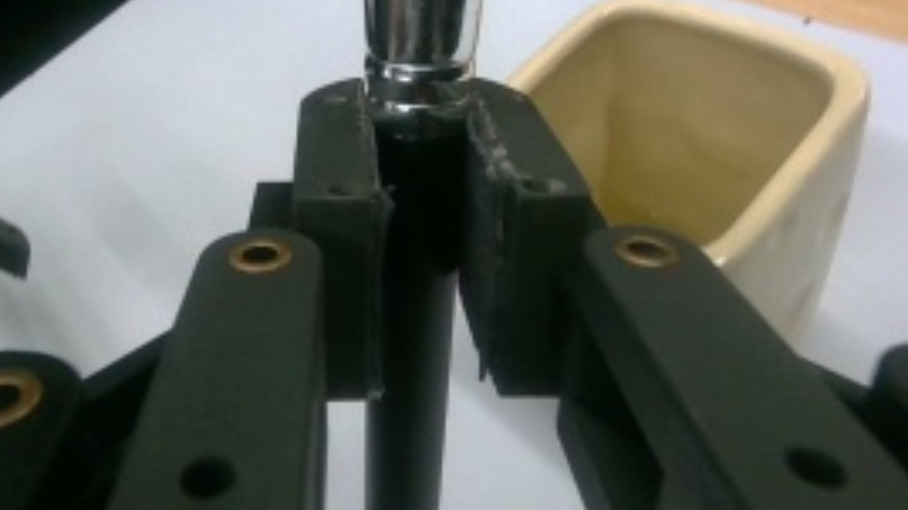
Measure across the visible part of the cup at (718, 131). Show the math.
True size ≈ 8.9 cm
Endpoints: (564, 30), (843, 214)
Apparent size = √((843 − 564)² + (214 − 30)²) = 334 px
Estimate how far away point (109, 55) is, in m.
0.497
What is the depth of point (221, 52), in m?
0.459
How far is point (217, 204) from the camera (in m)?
0.374
